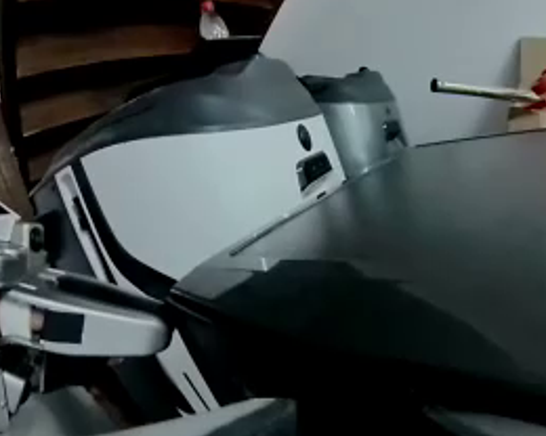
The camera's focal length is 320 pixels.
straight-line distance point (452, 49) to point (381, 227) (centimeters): 145
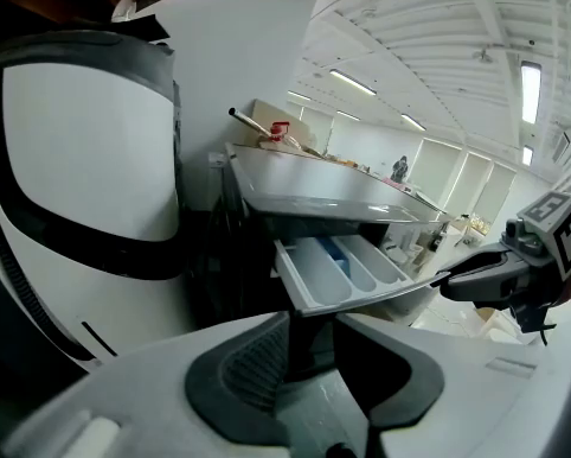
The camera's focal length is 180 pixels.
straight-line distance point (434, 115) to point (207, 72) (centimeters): 497
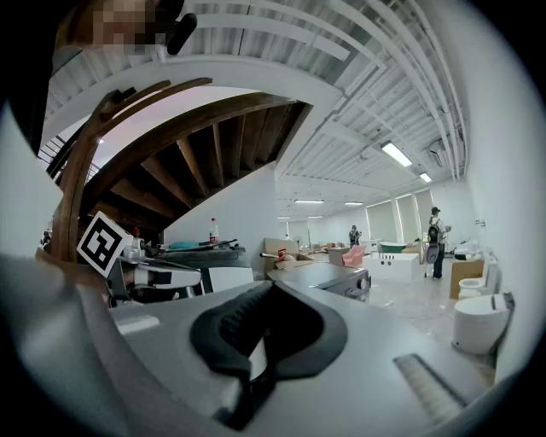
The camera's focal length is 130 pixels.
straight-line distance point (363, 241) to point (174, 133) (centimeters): 637
